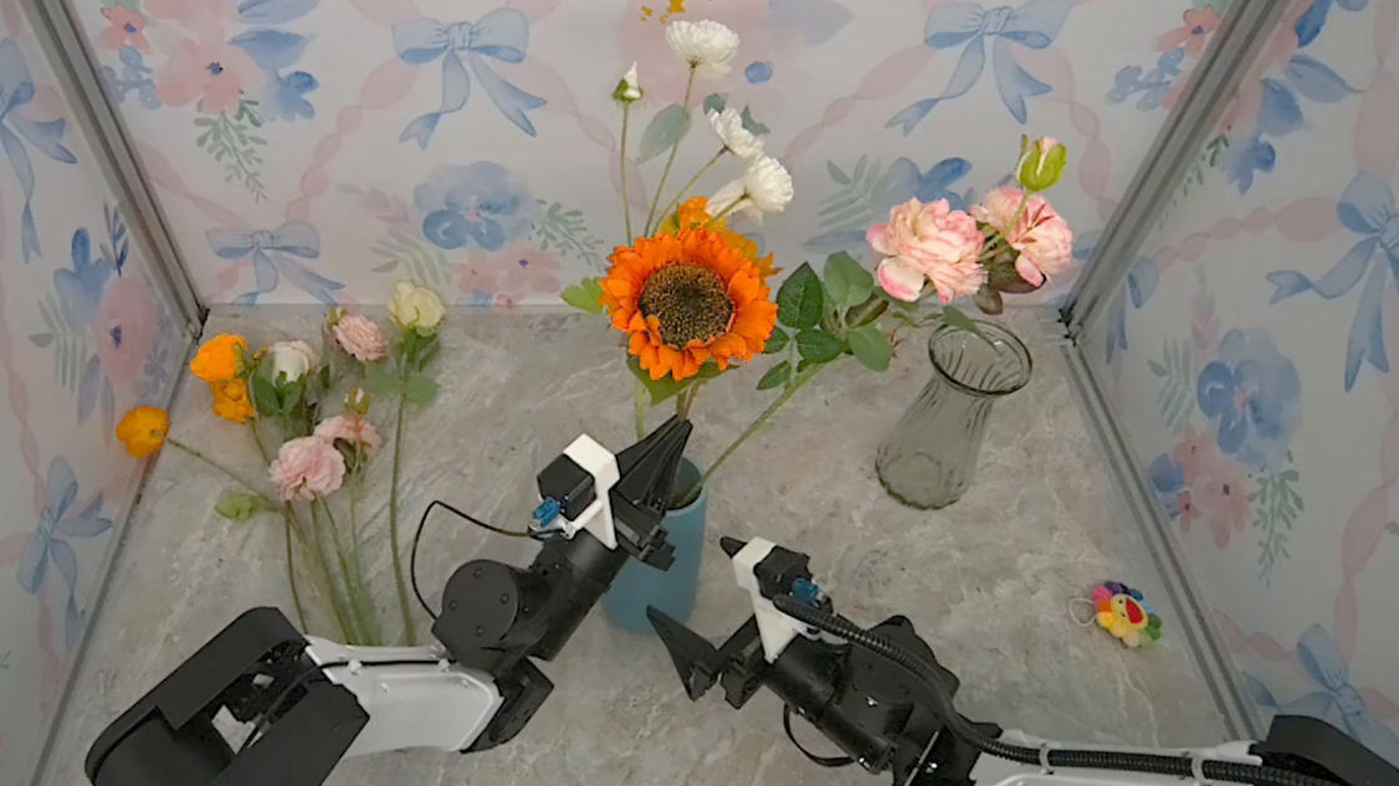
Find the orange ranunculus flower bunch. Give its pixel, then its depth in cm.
(218, 358), 111.3 cm
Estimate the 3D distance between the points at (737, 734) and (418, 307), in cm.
63.6
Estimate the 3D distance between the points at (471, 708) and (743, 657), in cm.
21.0
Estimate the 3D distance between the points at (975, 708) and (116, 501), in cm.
98.0
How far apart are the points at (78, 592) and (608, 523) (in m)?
0.678
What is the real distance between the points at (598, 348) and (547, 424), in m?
0.135
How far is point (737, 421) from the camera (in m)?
1.126
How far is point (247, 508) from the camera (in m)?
1.023
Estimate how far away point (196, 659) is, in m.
0.495
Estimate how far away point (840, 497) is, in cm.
105.8
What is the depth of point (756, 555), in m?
0.681
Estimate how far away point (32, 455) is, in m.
0.920
